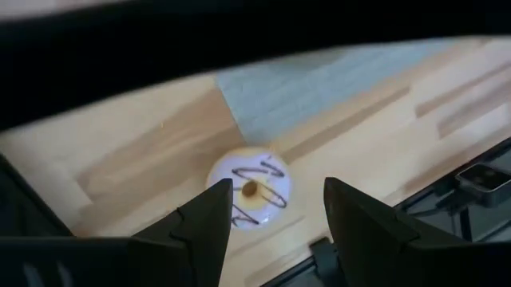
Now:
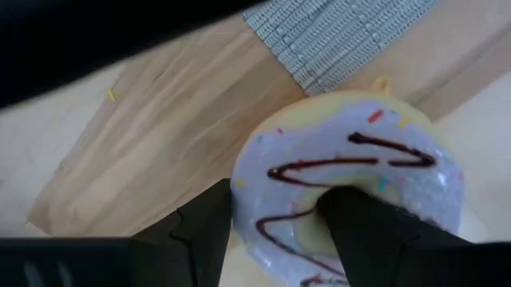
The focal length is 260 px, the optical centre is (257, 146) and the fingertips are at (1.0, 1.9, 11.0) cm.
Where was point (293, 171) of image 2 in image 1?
[241, 171]
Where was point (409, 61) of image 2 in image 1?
[284, 140]
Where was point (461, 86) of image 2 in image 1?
[299, 152]
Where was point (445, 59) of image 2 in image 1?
[295, 142]
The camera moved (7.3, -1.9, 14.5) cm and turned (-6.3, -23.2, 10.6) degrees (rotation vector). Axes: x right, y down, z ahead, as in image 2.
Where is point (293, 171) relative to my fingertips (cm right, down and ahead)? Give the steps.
Same point in image 1: (241, 171)
Lens distortion: small
Without the rotation = (241, 171) rotated by (6.3, 23.2, -10.6) degrees = (352, 135)
Disparity in x = 352 - 293 = 59 px
Pixels from centre = 352 - 257 = 95 px
Depth = (focal length * move right - pixels from centre * move ahead) / disparity = (260 * 7.3 - 95 * 14.5) / 59 = (1898 - 1377.5) / 59 = 520.5 / 59 = 8.8 cm
Right of the camera = (x - centre x) * depth / focal length = (293 - 257) * 8.8 / 260 = 1.2 cm
Down from the camera = (y - centre y) * depth / focal length = (171 - 146) * 8.8 / 260 = 0.8 cm
Offset = (right, down, depth) - fingertips = (1.2, 0.8, 8.8) - (1.0, 1.9, 11.0) = (0.2, -1.1, -2.2) cm
Between the fingers? maybe
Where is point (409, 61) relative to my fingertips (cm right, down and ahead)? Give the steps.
Same point in image 1: (284, 140)
Lens distortion: small
Without the rotation = (284, 140) rotated by (6.3, 23.2, -10.6) degrees = (397, 92)
Disparity in y = 92 - 61 = 31 px
Pixels from centre = 92 - 146 = -54 px
Depth = (focal length * move down - pixels from centre * move ahead) / disparity = (260 * (-1.9) - (-54) * 14.5) / 31 = (-494 - (-783)) / 31 = 289 / 31 = 9.3 cm
Right of the camera = (x - centre x) * depth / focal length = (409 - 257) * 9.3 / 260 = 5.4 cm
Down from the camera = (y - centre y) * depth / focal length = (61 - 146) * 9.3 / 260 = -3.0 cm
Offset = (right, down, depth) - fingertips = (5.4, -3.0, 9.3) - (1.0, 1.9, 11.0) = (4.4, -4.9, -1.7) cm
Between the fingers? no
